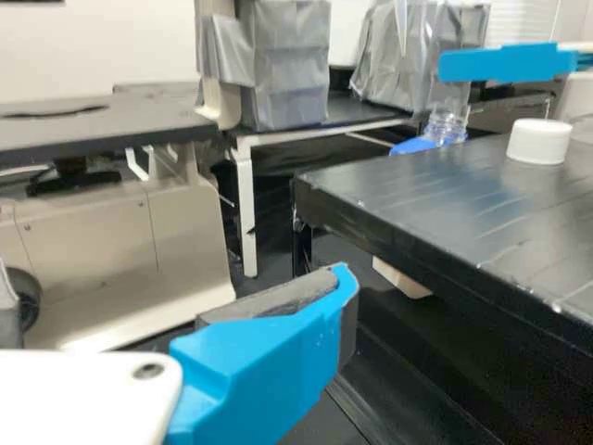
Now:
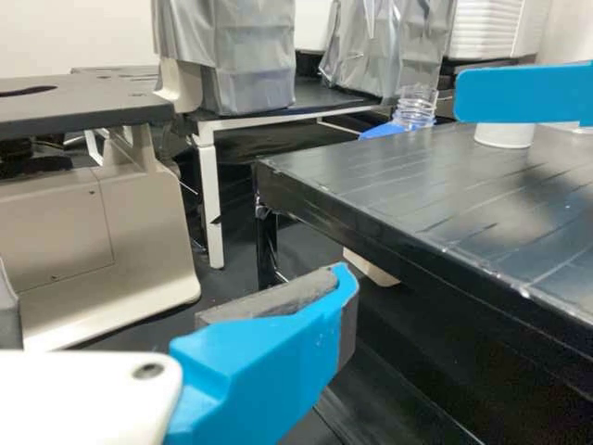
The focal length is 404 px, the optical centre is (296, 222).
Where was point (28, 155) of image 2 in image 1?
[82, 169]
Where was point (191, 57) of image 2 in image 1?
[232, 78]
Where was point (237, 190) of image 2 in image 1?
[269, 199]
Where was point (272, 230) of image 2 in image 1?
[308, 242]
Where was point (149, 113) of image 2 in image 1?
[195, 132]
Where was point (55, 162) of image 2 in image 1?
[107, 177]
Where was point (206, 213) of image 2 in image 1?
[241, 224]
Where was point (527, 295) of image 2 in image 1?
[559, 310]
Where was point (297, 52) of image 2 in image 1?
[330, 69]
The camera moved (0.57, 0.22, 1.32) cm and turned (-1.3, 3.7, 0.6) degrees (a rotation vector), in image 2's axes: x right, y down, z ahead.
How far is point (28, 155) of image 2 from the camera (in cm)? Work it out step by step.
Same point in image 1: (82, 169)
Lens distortion: small
With the camera's turn undone = (82, 169) rotated by (1.3, -3.7, -0.6) degrees = (46, 160)
Parallax in x = 46 − 28 = 18 px
Pixels from centre = 46 − 296 = -250 px
Depth = (focal length × move right − pixels from centre × move ahead) / parallax = (404 × 0.57 − (-250) × 1.32) / 18 = (230.28 − (-330)) / 18 = 560.28 / 18 = 31.1 cm
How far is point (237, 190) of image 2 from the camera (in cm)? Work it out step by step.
Same point in image 1: (269, 199)
Lens distortion: small
With the camera's turn undone = (269, 199) rotated by (1.3, -3.7, -0.6) degrees = (242, 190)
Parallax in x = 242 − 237 = 5 px, too small to triangulate
Depth ≈ 62.0 cm
